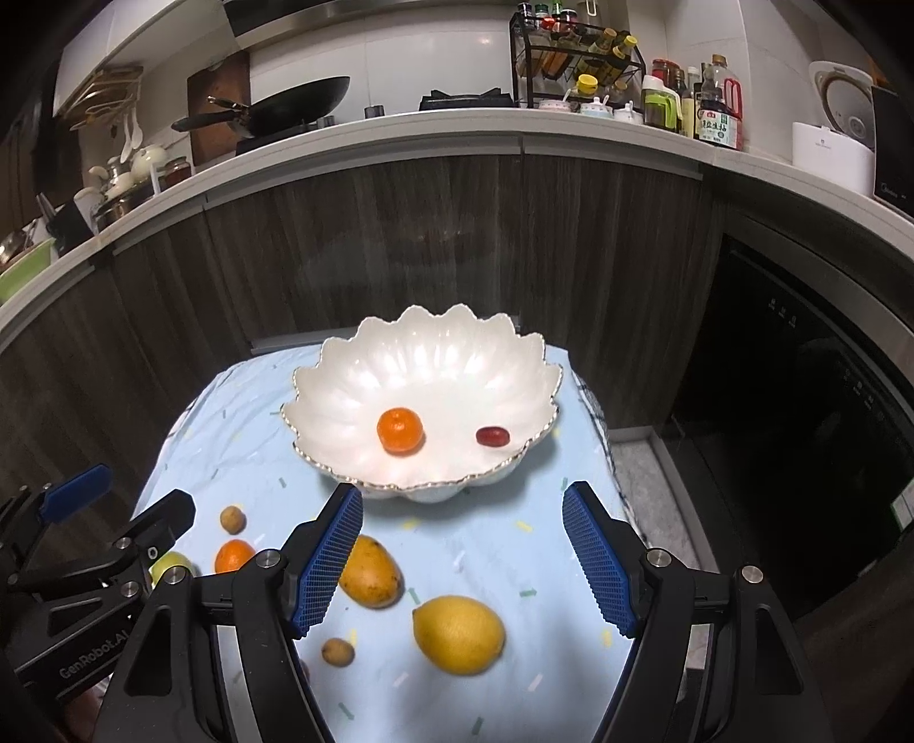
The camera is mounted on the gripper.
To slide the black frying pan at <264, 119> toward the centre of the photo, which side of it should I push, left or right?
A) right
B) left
B)
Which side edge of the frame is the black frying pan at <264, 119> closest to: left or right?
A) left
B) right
A)
